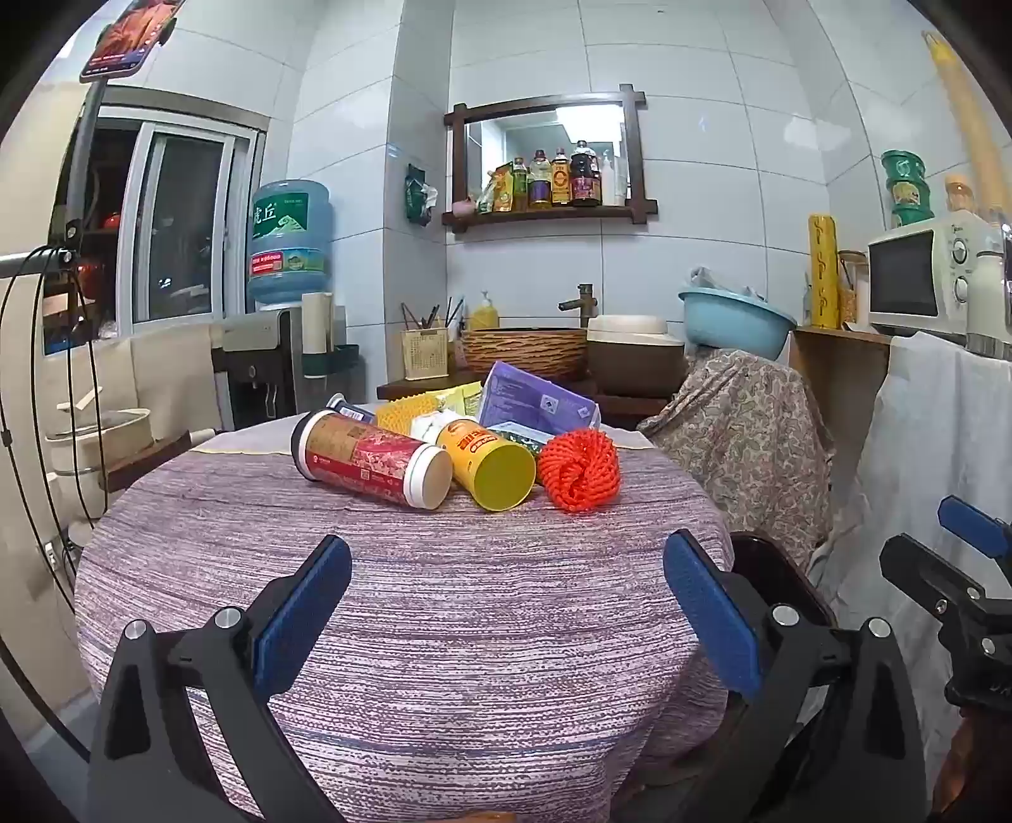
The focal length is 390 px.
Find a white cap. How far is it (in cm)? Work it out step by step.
Location: (428, 477)
Edges: (418, 507), (437, 447)
Size in the image = √((437 − 418)² + (507 − 447)²) = 63 px
True size ≈ 6.0 cm
Distance from the camera = focal length × true size ÷ size in the image = 390 × 6.0 ÷ 63 = 37.1 cm
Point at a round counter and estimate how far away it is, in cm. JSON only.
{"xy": [405, 608], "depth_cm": 23.9}
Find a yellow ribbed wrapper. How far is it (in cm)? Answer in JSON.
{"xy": [405, 415], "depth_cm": 58.6}
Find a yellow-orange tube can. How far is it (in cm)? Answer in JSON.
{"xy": [487, 466], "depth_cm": 36.1}
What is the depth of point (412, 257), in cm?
119.4
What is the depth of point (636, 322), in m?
0.820
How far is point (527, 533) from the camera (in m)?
0.340
